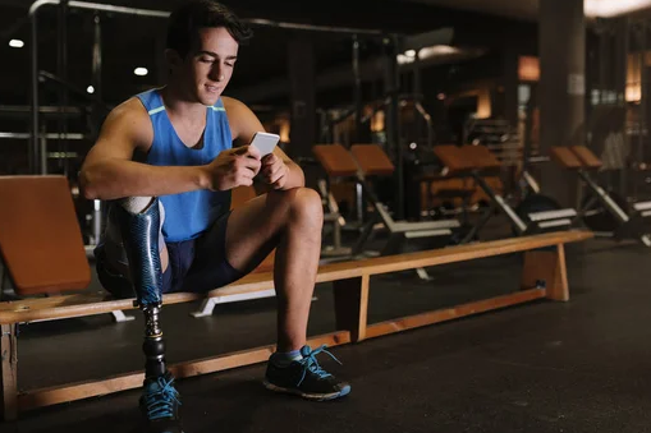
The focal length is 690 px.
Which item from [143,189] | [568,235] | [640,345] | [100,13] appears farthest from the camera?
[100,13]

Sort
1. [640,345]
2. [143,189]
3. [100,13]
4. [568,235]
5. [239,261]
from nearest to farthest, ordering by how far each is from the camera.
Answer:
1. [143,189]
2. [239,261]
3. [640,345]
4. [568,235]
5. [100,13]

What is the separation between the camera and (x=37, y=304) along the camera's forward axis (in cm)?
179

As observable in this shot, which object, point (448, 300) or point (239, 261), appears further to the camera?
point (448, 300)

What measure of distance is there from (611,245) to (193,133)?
14.8 ft

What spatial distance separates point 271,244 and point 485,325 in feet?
4.13

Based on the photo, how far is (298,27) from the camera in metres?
5.20

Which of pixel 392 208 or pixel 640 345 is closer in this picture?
pixel 640 345

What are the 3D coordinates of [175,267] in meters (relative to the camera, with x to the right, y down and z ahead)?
(-0.39, 0.13, 1.80)

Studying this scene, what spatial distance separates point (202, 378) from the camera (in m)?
2.09

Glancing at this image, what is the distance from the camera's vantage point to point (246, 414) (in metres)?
1.75

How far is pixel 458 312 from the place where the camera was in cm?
285

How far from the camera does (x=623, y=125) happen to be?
663cm

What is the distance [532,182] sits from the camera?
595 centimetres

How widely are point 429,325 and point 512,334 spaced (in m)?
0.33

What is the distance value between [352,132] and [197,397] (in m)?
10.8

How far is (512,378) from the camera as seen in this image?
2010 millimetres

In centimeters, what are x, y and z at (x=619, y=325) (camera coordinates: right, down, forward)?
(115, 42, 268)

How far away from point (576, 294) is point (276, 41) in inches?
339

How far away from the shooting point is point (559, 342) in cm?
242

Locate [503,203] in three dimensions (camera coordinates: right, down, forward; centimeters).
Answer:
(129, -9, 499)

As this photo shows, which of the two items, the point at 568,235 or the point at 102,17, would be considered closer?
the point at 568,235

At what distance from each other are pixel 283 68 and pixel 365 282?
1252 centimetres
